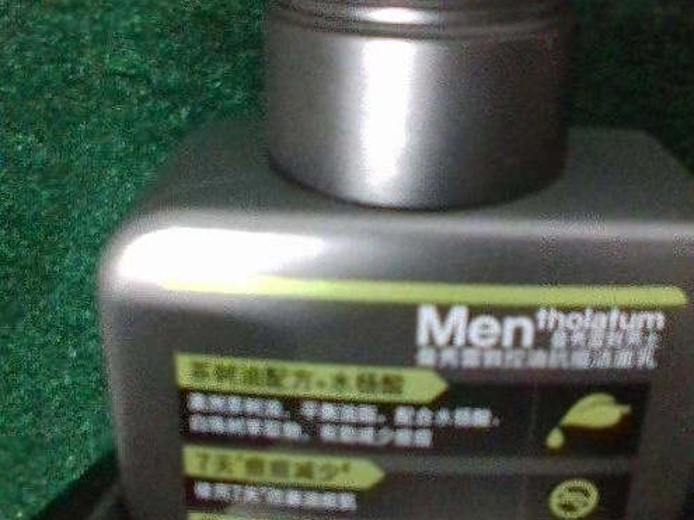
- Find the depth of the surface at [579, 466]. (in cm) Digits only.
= 8.6
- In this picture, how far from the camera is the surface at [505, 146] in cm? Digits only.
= 8.0
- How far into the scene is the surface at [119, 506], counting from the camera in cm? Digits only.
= 9.3
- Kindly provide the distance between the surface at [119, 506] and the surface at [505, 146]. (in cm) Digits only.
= 5.6
